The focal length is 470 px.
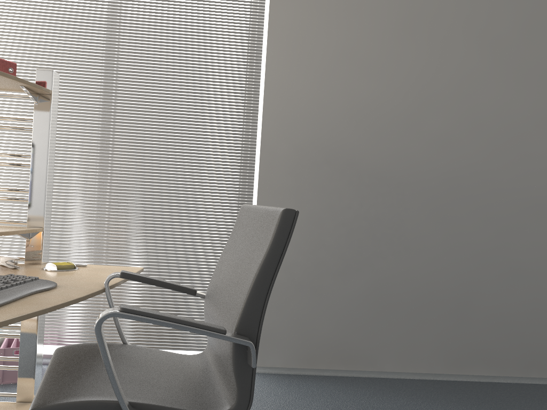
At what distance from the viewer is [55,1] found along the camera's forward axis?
2926mm

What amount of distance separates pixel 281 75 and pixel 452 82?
1.09 meters

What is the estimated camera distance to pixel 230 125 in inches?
118

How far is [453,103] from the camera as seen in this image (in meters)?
3.02

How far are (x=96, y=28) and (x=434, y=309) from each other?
2.76m

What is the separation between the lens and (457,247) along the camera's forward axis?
3.04m

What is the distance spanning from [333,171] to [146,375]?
1.89m

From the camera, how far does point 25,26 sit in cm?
291

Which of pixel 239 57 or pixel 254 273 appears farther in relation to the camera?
pixel 239 57

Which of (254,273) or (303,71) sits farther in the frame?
(303,71)

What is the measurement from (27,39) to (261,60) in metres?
1.44

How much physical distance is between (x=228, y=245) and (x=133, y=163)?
1522 millimetres

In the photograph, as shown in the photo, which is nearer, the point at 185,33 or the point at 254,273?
the point at 254,273

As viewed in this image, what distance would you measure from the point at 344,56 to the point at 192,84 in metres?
0.97

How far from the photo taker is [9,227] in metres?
1.95

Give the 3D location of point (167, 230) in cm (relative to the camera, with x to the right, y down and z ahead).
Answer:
(-66, 16, 298)

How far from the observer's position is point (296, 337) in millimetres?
2972

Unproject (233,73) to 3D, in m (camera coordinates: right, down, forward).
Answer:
(-0.25, -0.83, 3.00)

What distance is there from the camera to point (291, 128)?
9.70ft

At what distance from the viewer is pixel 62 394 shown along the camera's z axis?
3.89ft

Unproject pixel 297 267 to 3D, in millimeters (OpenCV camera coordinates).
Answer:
(149, 393, 2966)
